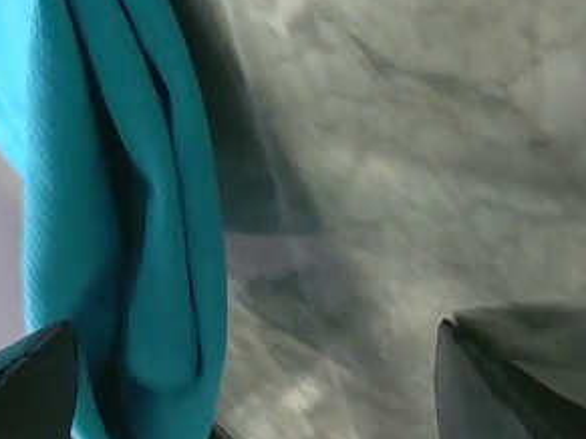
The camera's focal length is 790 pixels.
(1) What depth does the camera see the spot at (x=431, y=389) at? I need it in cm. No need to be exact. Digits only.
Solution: 18
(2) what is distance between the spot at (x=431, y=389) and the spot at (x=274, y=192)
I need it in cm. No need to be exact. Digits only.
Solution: 6
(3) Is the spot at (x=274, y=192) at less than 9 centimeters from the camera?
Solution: No.
